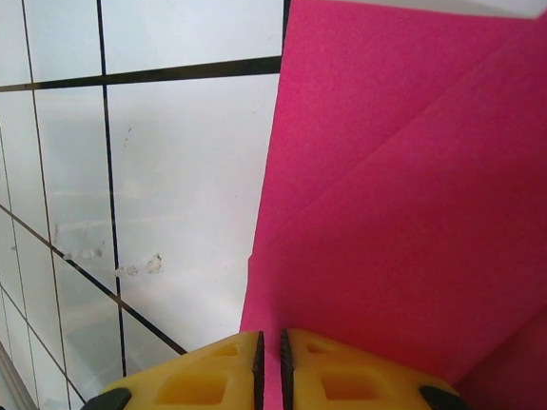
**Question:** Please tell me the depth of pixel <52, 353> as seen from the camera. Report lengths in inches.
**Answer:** 11.2 in

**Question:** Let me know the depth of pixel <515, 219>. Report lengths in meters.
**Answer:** 0.056 m

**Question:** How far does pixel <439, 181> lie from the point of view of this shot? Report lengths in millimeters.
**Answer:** 62 mm

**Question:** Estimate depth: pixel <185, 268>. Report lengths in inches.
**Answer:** 5.1 in

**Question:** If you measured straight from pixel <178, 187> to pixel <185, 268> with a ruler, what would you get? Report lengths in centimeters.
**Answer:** 2.8 cm

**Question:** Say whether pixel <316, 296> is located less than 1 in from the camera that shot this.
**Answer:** no

